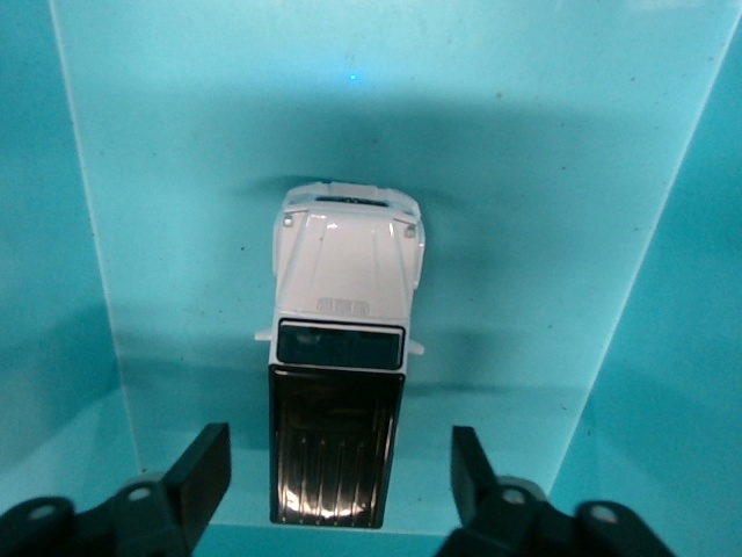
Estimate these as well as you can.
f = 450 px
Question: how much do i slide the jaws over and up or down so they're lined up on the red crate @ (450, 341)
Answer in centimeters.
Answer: I don't see a red crate.

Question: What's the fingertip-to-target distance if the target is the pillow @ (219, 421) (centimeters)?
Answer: I can't spot any pillow.

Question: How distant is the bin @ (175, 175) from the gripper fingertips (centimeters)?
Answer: 11.5 cm away.

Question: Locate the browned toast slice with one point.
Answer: I don't see the browned toast slice anywhere in the frame.

